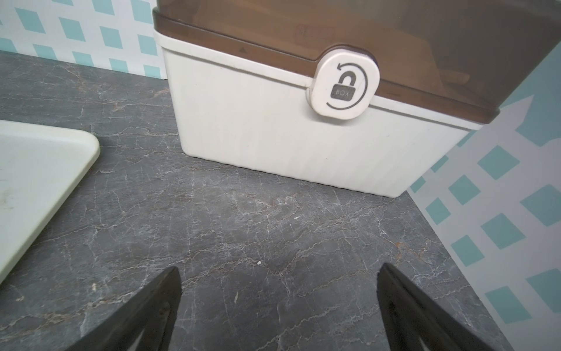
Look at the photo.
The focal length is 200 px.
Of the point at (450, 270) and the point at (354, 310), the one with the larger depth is the point at (450, 270).
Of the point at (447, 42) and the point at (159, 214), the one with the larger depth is the point at (159, 214).
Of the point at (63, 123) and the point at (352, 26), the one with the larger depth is the point at (63, 123).
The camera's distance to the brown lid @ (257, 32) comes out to 16 cm.
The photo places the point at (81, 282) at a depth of 15 cm.
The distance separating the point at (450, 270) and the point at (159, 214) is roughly 34 cm.
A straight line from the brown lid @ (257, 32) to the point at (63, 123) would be 28 cm long.
